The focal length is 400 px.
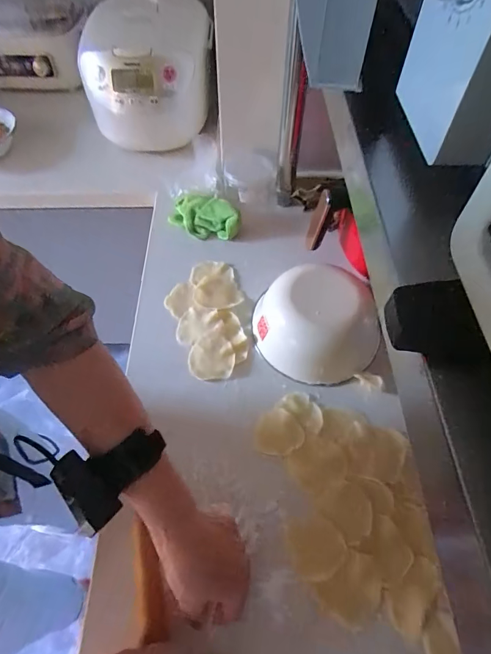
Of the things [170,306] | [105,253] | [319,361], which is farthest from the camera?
[105,253]

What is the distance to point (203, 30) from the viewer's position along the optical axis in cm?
78.2

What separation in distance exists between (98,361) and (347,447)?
334 mm

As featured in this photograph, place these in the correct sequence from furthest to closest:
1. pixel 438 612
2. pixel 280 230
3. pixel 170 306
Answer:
pixel 280 230 → pixel 170 306 → pixel 438 612

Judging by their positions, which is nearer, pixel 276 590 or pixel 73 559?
pixel 276 590

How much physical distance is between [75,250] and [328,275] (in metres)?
0.641

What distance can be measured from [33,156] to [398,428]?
1157 millimetres

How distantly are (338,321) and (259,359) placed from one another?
0.130 metres

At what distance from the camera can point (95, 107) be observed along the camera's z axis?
801mm

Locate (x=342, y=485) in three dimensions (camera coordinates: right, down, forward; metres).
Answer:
(0.120, 0.197, 0.509)

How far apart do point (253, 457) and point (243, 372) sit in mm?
120

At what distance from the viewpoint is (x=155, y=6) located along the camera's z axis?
82.3cm

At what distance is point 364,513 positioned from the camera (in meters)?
0.492

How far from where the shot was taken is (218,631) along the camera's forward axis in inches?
16.77

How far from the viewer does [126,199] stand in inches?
34.10

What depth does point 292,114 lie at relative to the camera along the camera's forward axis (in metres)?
0.642

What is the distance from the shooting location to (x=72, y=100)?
3.284 feet

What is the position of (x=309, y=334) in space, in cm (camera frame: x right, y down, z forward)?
(9.0, 1.0, 56.7)

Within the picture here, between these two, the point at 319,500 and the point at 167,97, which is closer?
the point at 319,500

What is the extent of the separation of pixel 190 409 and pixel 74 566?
2.864 feet

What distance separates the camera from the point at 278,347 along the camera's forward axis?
0.589 metres

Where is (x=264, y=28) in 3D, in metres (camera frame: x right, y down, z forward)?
(0.029, -0.454, 0.582)

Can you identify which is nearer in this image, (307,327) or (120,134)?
(307,327)
